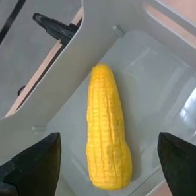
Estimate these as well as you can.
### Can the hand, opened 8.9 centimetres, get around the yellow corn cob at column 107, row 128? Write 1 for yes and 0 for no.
1

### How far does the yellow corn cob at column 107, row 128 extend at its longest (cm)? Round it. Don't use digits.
Twelve centimetres

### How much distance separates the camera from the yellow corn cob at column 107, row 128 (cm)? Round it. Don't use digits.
Twenty centimetres

